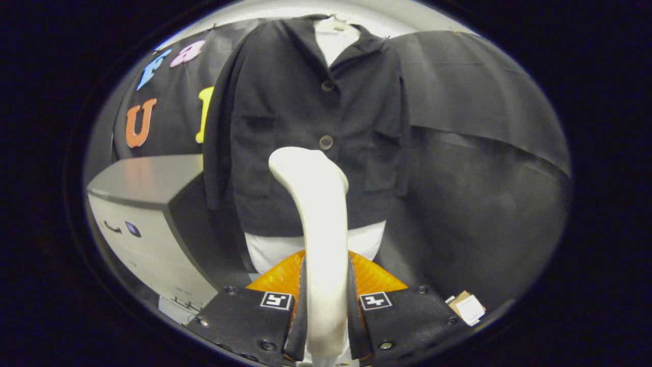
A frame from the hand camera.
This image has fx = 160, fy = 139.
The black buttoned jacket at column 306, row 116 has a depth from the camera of 242 millimetres.
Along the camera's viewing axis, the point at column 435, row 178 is 521 millimetres out.
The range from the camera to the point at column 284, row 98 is 220 millimetres.
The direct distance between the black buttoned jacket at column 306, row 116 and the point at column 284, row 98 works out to 53 millimetres.
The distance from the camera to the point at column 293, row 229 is 283 millimetres.
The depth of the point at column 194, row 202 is 231 millimetres.
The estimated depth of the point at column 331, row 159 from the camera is 279 millimetres.
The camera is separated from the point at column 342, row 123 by 270 millimetres.
